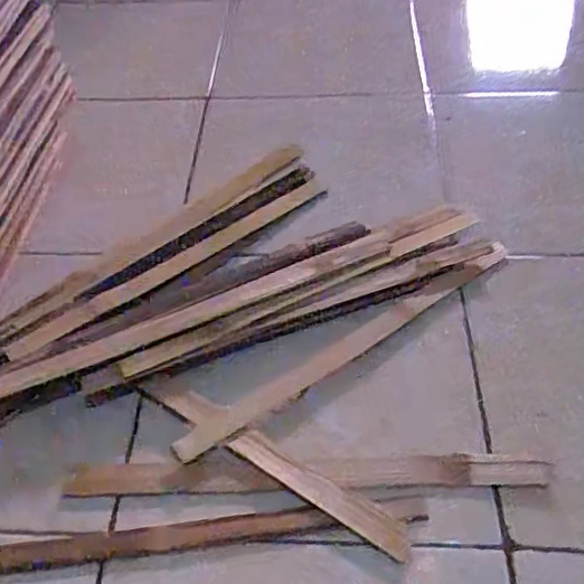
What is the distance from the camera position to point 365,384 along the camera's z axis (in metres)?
0.58

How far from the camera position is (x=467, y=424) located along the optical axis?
54.8cm

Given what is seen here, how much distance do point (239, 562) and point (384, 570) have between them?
0.11m

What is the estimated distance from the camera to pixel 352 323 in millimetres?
619

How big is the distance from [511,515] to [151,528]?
275 millimetres

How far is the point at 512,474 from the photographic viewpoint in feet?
1.71

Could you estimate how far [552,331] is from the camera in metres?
0.60

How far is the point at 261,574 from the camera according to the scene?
0.48m

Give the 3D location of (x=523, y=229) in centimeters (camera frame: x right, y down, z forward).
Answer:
(24.0, -6.5, 68.1)

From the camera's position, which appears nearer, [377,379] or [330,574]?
[330,574]

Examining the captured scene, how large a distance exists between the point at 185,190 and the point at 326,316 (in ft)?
0.87

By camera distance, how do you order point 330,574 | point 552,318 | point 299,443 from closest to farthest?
1. point 330,574
2. point 299,443
3. point 552,318

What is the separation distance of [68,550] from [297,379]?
226mm

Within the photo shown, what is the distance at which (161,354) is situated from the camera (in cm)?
58.4

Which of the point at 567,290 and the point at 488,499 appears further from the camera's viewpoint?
the point at 567,290

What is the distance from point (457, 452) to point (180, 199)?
43.6 cm

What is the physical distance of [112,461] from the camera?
543mm

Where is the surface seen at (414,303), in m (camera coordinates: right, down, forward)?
(0.118, 0.011, 0.632)

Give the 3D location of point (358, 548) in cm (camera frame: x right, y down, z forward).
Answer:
(4.9, 19.0, 49.3)

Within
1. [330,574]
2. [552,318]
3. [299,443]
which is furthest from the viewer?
[552,318]

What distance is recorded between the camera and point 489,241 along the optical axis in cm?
66.2

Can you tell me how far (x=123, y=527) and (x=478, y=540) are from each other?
269mm

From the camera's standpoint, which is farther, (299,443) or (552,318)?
(552,318)
